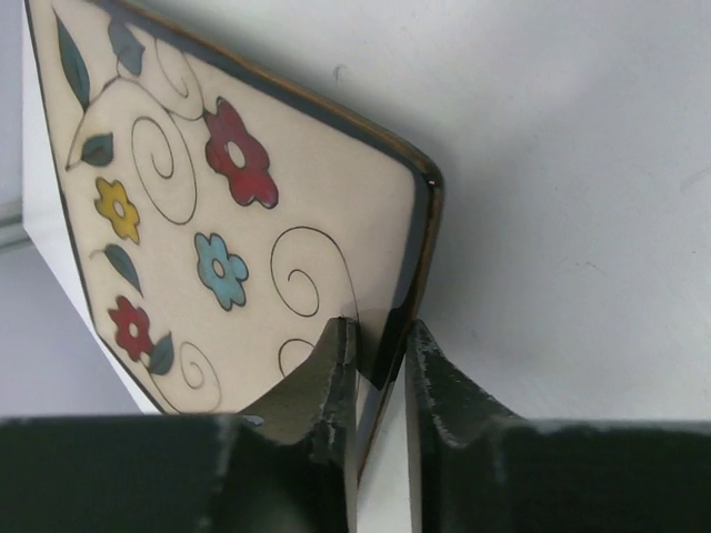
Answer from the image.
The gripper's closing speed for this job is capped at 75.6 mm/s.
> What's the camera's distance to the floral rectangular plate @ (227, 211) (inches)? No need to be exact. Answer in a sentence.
The distance between the lens and the floral rectangular plate @ (227, 211) is 7 in.
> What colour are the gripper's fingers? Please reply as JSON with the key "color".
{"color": "black"}
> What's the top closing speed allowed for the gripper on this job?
75.6 mm/s
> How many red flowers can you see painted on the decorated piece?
Two red flowers
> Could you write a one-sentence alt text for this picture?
A gripper holds the edge of a flat, dark-rimmed piece decorated with flowers, leaves and swirls.
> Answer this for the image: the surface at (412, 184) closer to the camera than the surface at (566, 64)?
No.
